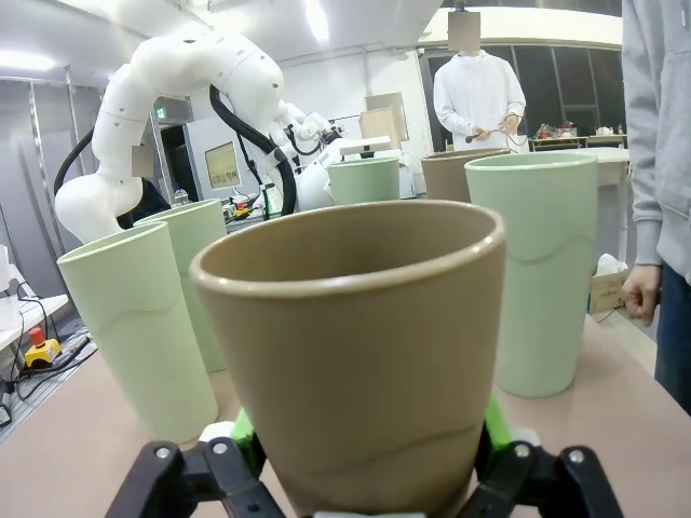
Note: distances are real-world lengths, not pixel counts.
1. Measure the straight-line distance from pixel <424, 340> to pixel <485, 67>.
2.208 m
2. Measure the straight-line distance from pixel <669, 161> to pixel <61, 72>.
4.777 m
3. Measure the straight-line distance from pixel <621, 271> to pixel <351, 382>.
2.300 m
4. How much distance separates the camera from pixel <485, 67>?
1.811 m
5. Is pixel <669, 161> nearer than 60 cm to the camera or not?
Yes
